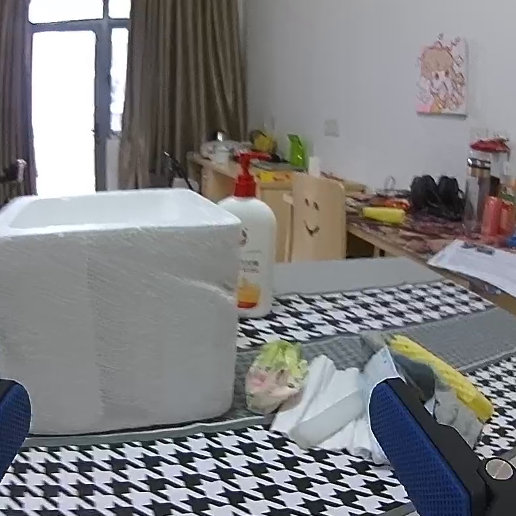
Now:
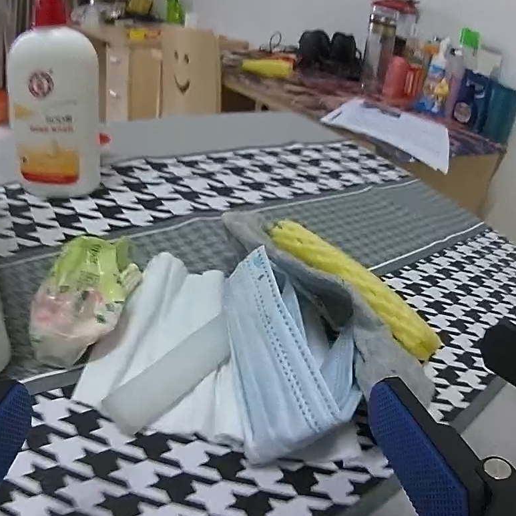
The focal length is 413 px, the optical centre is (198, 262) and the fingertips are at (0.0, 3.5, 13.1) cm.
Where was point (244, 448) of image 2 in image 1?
[371, 458]
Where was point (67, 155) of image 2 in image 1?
[252, 288]
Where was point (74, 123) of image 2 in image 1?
[259, 266]
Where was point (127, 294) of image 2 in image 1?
[303, 375]
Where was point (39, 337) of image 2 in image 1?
[252, 393]
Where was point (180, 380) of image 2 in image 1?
[334, 424]
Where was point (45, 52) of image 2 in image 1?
[243, 215]
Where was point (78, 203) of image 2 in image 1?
[256, 322]
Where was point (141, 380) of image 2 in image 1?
[311, 422]
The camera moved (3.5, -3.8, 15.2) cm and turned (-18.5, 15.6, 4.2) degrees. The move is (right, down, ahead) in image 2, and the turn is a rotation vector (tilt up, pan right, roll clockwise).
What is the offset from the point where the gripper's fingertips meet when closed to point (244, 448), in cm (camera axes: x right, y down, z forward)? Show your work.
In image 1: (371, 458)
Lens distortion: too large to triangulate
Depth by eye ≈ 16.2 cm
Right of the camera ≈ 2.0 cm
Down from the camera ≈ 7.9 cm
From the fingertips = (right, down, depth) - fingertips = (2.0, 7.9, 16.2) - (0.0, 3.5, 13.1) = (2.0, 4.4, 3.1) cm
If I closed now, would that point be between the fingertips? no
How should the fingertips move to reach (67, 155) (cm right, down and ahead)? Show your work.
In image 1: (252, 288)
Lens distortion: too large to triangulate
Depth by eye ≈ 31.8 cm
Right of the camera ≈ -10.8 cm
Down from the camera ≈ -8.7 cm
From the fingertips = (right, down, depth) - fingertips = (-10.8, -8.7, 31.8) - (0.0, 3.5, 13.1) = (-10.8, -12.2, 18.7) cm
If I closed now, would that point be between the fingertips? no
